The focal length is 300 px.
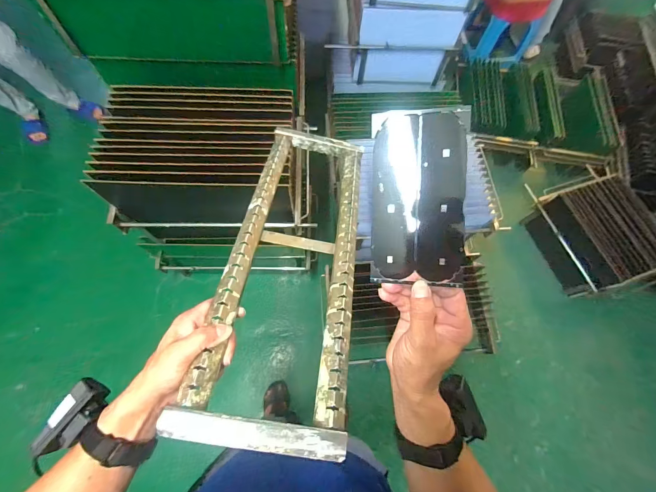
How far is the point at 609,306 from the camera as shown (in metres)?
1.522

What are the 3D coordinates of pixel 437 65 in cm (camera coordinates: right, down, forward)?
(51.5, -84.9, 142.3)

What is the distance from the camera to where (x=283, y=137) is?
602 millimetres

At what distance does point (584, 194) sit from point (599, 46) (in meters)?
1.015

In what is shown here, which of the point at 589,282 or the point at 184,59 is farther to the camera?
the point at 589,282

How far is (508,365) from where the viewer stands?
143.1 centimetres

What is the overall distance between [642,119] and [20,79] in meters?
3.287

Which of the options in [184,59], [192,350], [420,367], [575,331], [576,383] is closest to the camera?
[420,367]

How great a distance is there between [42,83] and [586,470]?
3.372m

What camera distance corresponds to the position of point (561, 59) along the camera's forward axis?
2.090 metres

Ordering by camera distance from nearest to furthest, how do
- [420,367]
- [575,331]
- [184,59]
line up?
[420,367], [184,59], [575,331]

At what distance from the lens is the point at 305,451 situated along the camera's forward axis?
11.51 inches

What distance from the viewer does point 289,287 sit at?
1.566 meters

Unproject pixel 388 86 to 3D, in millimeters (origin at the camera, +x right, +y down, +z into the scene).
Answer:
(298, -795, 1508)

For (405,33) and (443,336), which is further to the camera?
(405,33)

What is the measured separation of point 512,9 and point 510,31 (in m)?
0.142

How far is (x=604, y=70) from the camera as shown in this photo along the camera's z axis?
1.720m

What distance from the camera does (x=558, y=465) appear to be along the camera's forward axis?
4.375 ft

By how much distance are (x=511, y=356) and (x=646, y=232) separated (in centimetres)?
86.0

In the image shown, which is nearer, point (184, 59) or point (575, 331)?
point (184, 59)

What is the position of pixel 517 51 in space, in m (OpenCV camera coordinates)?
(1.186, -1.217, 1.893)

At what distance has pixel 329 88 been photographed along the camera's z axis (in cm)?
170.9

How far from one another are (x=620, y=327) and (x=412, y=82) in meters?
1.607
